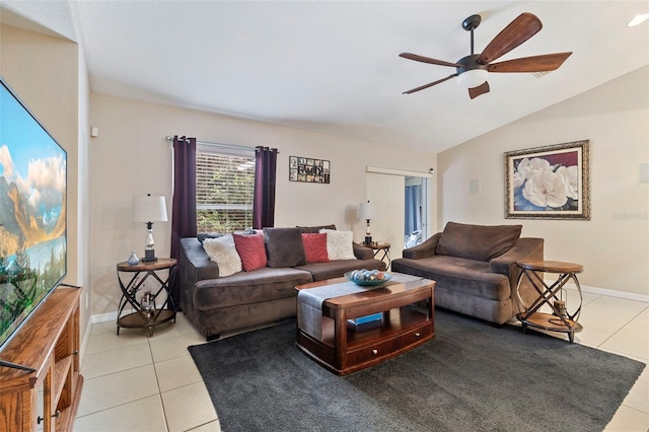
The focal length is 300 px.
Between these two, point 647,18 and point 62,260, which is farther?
point 647,18

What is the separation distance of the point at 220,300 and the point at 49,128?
1.69 m

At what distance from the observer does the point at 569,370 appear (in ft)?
6.93

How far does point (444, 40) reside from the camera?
9.12 feet

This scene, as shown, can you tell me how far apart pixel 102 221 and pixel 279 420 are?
2692 millimetres

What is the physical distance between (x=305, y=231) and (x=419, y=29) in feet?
8.25

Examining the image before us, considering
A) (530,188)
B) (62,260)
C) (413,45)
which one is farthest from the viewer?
(530,188)

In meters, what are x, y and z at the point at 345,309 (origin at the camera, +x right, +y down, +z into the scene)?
(0.14, 0.64, 2.06)

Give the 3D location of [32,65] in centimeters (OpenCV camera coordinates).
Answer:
(-183, -94, 189)

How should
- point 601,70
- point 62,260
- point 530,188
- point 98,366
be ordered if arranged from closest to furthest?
point 62,260, point 98,366, point 601,70, point 530,188

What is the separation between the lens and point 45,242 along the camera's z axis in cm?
130

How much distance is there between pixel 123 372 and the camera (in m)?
2.10

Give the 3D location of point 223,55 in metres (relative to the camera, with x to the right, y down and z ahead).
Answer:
(-0.88, -1.40, 2.63)

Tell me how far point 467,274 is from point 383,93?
2.25m

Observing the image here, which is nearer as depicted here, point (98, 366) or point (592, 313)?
point (98, 366)

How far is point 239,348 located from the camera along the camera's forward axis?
246cm

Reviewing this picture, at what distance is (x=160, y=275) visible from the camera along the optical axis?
3.36 m

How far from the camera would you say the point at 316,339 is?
223cm

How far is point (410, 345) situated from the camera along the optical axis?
2404mm

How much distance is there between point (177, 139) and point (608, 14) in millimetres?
4413

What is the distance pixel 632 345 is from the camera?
2521 millimetres

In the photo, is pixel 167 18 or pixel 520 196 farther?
pixel 520 196

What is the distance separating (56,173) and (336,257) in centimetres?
287
